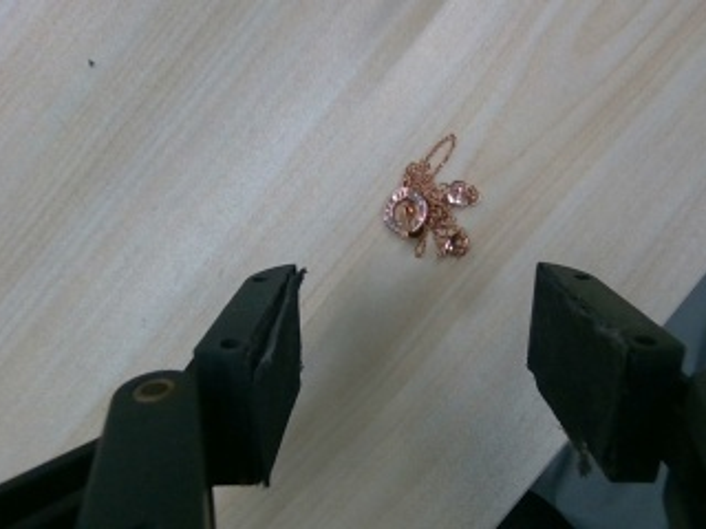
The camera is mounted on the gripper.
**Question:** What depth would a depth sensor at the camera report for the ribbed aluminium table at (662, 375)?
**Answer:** no ribbed aluminium table in this image

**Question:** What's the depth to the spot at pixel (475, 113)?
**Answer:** approx. 12.9 cm

